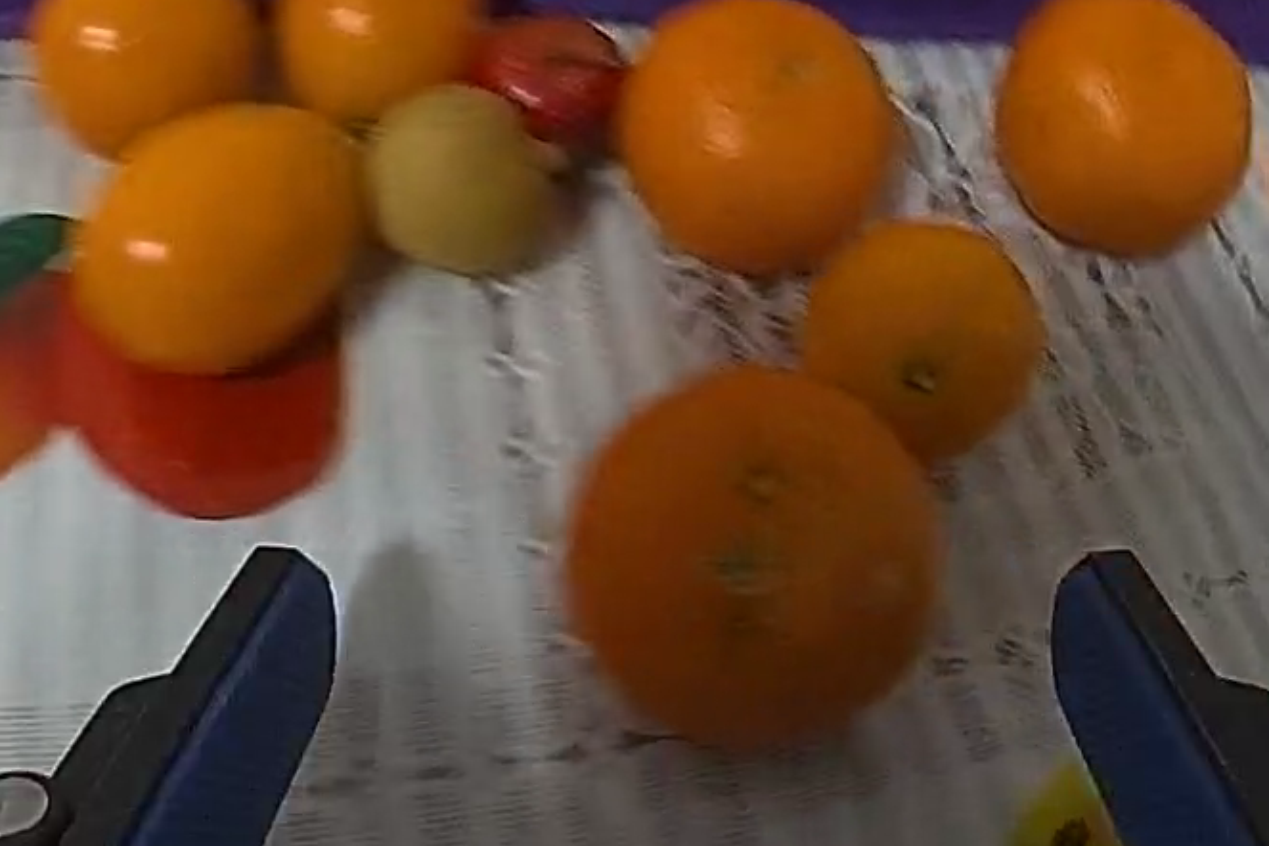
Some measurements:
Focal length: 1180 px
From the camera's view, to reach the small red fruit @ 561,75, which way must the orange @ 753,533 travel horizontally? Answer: left
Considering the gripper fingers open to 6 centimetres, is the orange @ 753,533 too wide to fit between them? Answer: no
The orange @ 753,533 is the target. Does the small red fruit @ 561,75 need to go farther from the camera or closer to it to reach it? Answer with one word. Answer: closer
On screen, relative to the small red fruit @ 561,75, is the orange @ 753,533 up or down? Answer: down
